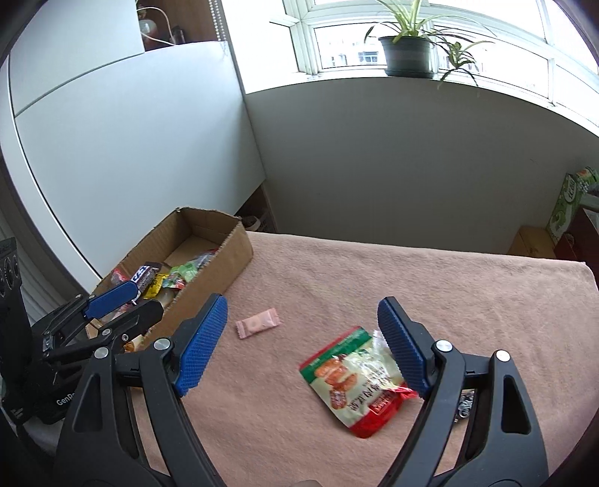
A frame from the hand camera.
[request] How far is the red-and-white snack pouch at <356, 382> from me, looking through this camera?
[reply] 16.3 cm
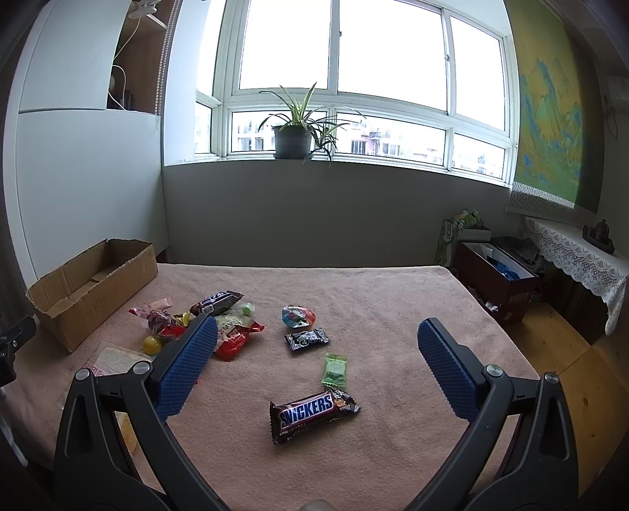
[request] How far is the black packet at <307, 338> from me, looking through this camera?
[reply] 27.2 cm
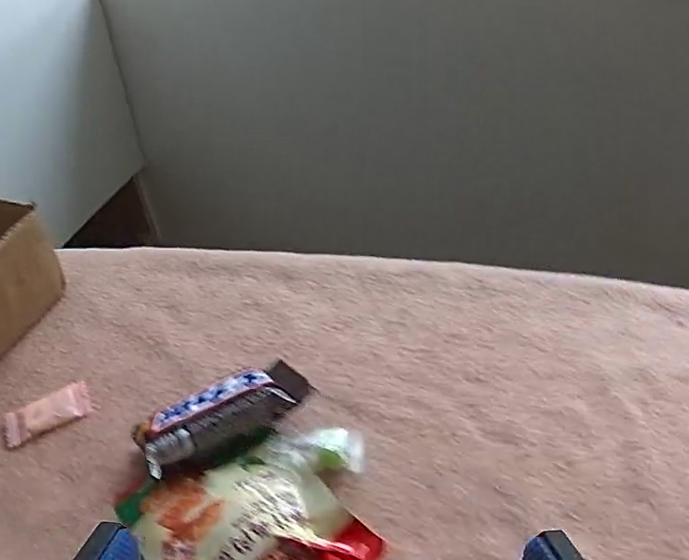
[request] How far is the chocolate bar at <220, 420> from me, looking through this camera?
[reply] 21.2 cm
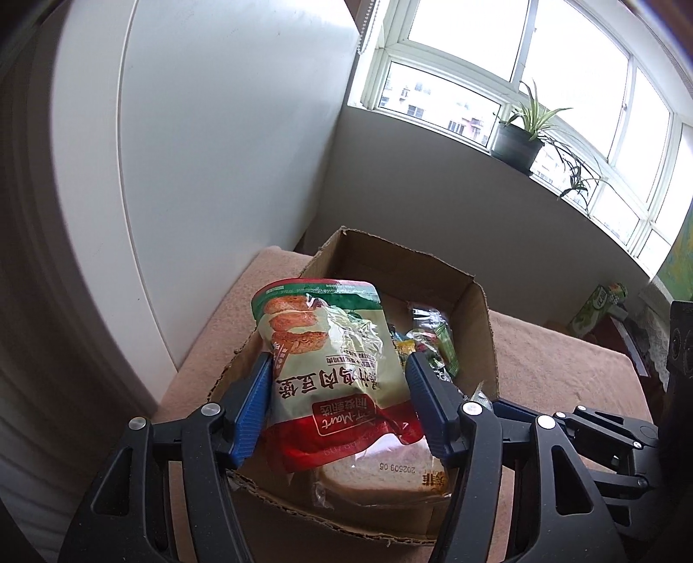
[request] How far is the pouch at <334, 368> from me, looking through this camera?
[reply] 10.2 cm
